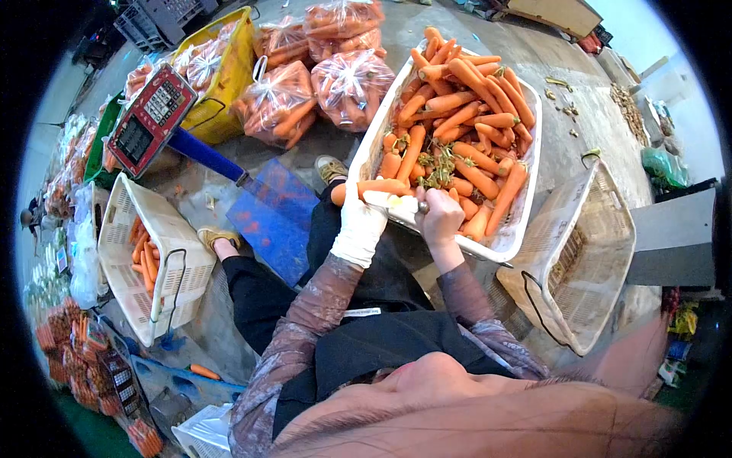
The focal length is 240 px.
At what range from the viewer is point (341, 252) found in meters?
0.363

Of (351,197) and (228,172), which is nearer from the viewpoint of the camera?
(351,197)

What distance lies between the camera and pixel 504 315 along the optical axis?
86.7cm

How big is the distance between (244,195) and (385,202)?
2.209ft

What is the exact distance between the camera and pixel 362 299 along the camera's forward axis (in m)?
0.430

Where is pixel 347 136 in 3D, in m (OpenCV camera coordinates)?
(-0.109, -0.409, 0.892)

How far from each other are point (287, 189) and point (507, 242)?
0.724 metres

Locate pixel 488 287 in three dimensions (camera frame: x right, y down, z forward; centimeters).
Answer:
(46.0, 20.5, 84.6)

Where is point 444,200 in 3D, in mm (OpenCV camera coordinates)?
(126, -63, 400)

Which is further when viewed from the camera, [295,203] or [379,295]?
[295,203]

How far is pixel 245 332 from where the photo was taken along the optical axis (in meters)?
0.561

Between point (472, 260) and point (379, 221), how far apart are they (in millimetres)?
587

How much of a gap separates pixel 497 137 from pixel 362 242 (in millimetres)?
551

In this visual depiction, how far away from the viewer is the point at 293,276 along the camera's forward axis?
76.7cm

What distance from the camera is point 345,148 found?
2.931ft

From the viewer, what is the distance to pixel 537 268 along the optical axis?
576 millimetres

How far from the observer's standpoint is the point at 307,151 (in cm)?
87.5

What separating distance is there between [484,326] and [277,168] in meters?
0.804

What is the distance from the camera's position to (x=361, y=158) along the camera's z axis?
52.3 centimetres

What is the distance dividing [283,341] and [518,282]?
71.4cm
